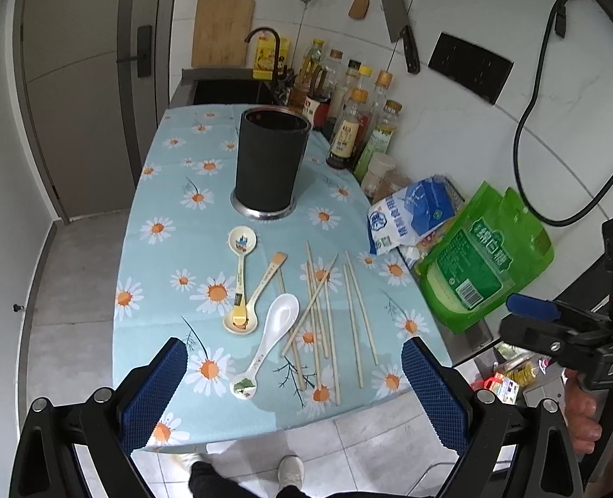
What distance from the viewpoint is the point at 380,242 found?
45.5 centimetres

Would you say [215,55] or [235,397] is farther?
[215,55]

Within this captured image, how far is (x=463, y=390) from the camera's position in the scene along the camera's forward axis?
0.068 meters

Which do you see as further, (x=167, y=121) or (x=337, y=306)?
(x=167, y=121)

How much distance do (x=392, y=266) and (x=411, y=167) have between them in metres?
0.222

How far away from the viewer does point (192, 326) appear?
0.983 ft

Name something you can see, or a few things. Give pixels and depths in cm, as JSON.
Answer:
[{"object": "daisy tablecloth", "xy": [154, 254], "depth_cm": 35.2}]

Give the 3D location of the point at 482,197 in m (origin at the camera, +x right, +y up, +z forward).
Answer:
(0.260, 0.080, 0.325)

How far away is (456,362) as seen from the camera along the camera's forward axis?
1.139 ft

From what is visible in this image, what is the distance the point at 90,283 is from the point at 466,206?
166.5 cm

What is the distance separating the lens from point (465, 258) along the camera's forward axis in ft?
1.146

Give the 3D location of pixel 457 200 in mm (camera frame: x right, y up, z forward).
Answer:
(239, 80, 367)

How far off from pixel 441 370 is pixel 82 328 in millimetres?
1521

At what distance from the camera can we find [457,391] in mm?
69

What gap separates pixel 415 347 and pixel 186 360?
0.323ft

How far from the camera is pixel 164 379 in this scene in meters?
0.080

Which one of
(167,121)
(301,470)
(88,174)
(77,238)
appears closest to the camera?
(167,121)

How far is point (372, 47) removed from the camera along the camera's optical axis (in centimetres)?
53.7
